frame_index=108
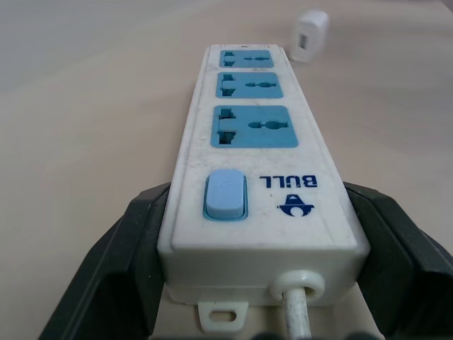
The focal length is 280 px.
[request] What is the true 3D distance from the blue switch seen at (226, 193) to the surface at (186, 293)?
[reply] 0.034 m
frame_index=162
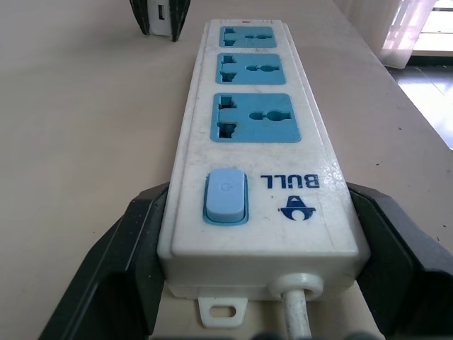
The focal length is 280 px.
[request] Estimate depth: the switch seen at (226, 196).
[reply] 0.079 m
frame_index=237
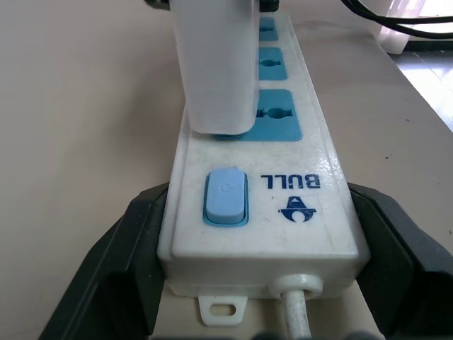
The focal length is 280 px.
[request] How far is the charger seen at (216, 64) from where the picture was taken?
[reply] 0.078 m
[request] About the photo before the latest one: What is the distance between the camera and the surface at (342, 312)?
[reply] 0.089 m
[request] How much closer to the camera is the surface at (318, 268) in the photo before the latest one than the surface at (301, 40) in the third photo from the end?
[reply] 0.148 m
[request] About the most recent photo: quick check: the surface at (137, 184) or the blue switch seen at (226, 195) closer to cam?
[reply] the blue switch seen at (226, 195)
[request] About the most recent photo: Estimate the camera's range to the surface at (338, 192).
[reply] 0.086 m
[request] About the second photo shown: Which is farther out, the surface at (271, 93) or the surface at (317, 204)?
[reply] the surface at (271, 93)
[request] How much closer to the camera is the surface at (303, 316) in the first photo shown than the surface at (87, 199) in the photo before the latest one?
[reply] 0.043 m
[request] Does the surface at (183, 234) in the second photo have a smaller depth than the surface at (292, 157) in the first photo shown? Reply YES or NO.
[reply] YES
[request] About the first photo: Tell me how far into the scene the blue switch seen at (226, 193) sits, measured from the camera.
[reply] 0.079 m
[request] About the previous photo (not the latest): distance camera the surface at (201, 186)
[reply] 0.086 m
